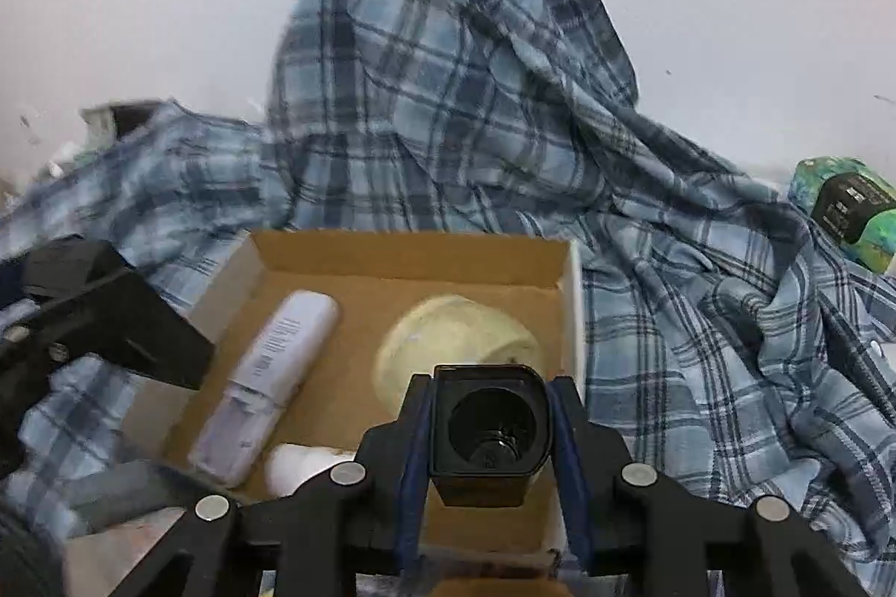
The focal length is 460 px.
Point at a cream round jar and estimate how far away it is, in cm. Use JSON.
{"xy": [459, 344], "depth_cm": 17.9}
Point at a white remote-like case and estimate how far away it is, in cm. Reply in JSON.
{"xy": [274, 370], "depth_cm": 24.2}
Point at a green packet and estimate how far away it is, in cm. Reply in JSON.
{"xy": [858, 211], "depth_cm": 27.2}
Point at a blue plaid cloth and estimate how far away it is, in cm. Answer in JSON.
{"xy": [747, 296], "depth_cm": 22.5}
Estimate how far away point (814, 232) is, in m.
0.253
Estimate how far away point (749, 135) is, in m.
0.389
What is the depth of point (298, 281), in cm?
32.0
